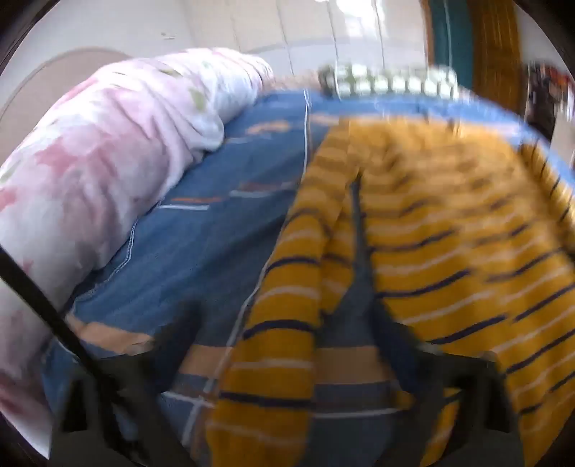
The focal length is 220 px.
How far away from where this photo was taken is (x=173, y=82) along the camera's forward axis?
0.866ft

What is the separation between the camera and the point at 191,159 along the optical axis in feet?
0.965

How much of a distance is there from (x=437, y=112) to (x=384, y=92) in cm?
14.9

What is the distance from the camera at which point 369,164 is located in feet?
0.798

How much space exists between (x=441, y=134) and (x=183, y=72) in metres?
0.492

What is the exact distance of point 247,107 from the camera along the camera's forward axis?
0.504 m

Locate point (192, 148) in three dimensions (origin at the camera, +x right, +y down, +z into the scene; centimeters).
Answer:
(-13.7, -13.6, 28.5)

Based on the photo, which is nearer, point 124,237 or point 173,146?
point 124,237

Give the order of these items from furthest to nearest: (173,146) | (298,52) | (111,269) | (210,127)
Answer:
(298,52) → (210,127) → (173,146) → (111,269)

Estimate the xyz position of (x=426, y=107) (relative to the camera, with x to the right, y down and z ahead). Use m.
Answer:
(0.343, -0.326, 0.383)

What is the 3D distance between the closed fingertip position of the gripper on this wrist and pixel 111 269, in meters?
0.224

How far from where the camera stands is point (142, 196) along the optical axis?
9.02 inches

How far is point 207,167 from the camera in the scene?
32.9 centimetres

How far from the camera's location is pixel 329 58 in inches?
56.61

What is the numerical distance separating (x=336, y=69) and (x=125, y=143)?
0.520 meters

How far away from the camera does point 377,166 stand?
238mm

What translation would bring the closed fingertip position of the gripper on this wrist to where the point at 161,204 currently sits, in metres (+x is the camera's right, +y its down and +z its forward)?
(-0.171, -0.085, 0.138)

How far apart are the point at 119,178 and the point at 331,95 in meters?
0.531

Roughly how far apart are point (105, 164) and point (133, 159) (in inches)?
1.53

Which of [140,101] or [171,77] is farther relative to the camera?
[171,77]

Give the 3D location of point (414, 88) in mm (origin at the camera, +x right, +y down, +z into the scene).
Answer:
(340, -403, 404)

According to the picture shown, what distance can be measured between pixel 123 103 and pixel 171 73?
147mm

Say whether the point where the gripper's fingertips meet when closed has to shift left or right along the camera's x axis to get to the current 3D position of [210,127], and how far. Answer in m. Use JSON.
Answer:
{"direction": "left", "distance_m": 0.119}

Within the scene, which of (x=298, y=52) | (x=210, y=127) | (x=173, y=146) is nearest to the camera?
(x=173, y=146)

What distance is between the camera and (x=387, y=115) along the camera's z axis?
394mm
